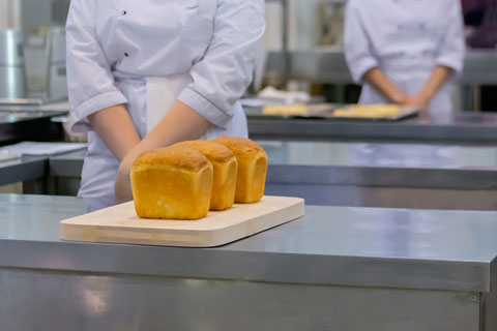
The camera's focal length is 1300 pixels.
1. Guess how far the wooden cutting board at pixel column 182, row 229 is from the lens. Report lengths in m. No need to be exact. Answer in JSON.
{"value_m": 1.94}
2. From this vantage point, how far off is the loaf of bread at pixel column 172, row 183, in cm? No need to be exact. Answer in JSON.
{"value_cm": 201}
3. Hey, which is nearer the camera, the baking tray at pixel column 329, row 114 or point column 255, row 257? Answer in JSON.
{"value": "point column 255, row 257"}
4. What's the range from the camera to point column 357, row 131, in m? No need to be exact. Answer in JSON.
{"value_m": 3.65}
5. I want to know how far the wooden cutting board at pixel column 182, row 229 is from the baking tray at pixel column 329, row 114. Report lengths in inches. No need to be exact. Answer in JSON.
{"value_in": 77}
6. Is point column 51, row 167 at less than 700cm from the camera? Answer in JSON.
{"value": true}
